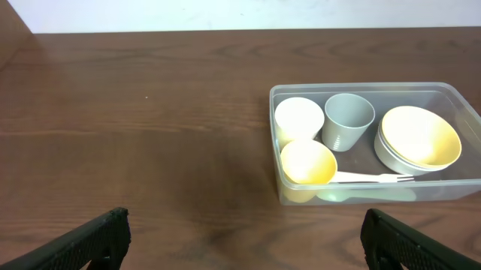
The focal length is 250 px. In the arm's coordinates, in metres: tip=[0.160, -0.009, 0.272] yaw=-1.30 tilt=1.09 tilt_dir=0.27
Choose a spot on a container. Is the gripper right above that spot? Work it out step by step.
Container: at (282, 187)
Spot straight below the gripper: below the image
Gap right in the image ≈ 0.056 m
Gap up in the image ≈ 0.109 m
Image right, in the arm's axes = (cos(yaw), sin(yaw)) = (cos(-1.30), sin(-1.30)) = (0.267, -0.964)
Image up, in the arm's axes = (-sin(yaw), cos(yaw)) = (0.964, 0.267)
Move = gap right × image right + gap up × image up = 0.056 × (0.267, -0.964) + 0.109 × (0.964, 0.267) = (0.120, -0.025) m
Target = tip + move = (0.160, -0.009) + (0.120, -0.025) = (0.280, -0.034) m
Distance to move = √(0.120² + (-0.025)²) = 0.123 m
Lined up (within 0.02 m)? 0.123 ≥ 0.02, so no
